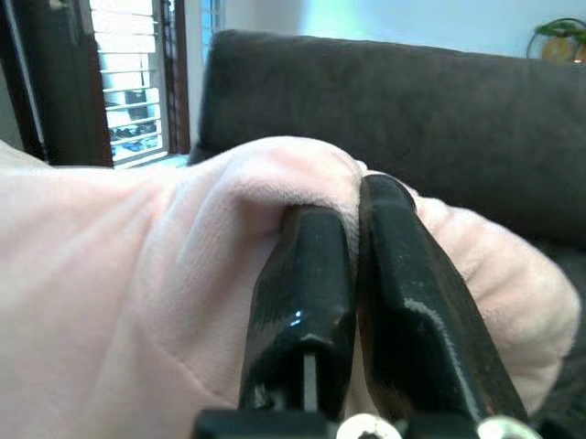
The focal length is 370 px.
The camera is separated from the spot at pixel column 462, row 72 by 461 millimetres.
The camera is separated from the spot at pixel column 244, row 187 by 76 millimetres.
The camera is separated from the spot at pixel column 222, row 283 by 80 millimetres.
The camera is separated from the spot at pixel column 47, row 334 by 99 millimetres.
The camera is separated from the spot at pixel column 479, row 251 by 90 millimetres.
The camera is separated from the spot at pixel column 283, row 105 by 566 millimetres.
